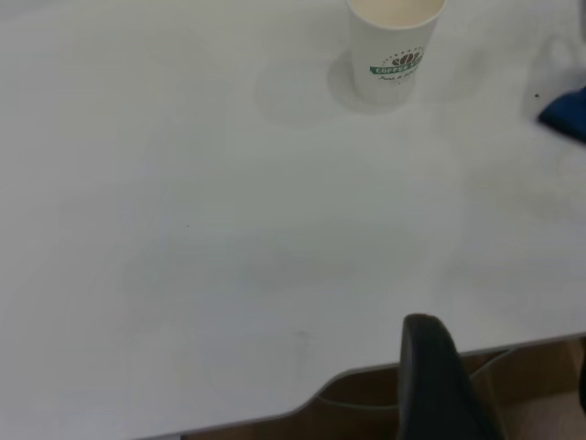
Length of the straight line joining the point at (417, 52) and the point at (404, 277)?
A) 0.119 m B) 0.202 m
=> B) 0.202 m
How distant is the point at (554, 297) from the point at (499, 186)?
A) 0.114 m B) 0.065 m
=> A) 0.114 m
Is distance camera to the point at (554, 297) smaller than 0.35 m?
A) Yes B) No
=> B) No
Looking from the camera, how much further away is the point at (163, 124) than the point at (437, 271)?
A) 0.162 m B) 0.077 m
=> B) 0.077 m
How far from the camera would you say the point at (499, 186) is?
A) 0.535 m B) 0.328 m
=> A) 0.535 m
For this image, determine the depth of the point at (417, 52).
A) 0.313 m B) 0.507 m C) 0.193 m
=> B) 0.507 m
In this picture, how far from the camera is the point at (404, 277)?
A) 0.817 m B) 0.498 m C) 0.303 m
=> B) 0.498 m
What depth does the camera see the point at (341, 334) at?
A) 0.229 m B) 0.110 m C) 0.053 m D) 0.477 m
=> D) 0.477 m
